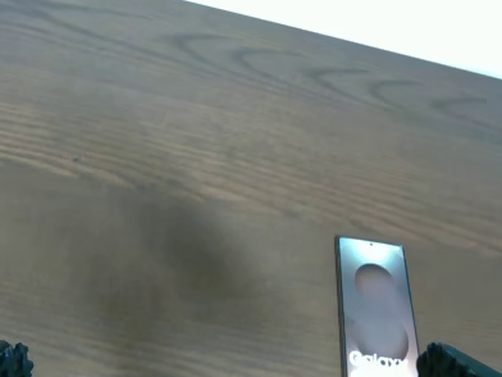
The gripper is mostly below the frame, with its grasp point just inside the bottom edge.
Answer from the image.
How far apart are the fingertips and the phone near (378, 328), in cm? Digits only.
35
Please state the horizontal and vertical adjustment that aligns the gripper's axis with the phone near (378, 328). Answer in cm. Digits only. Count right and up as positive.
[15, -20]
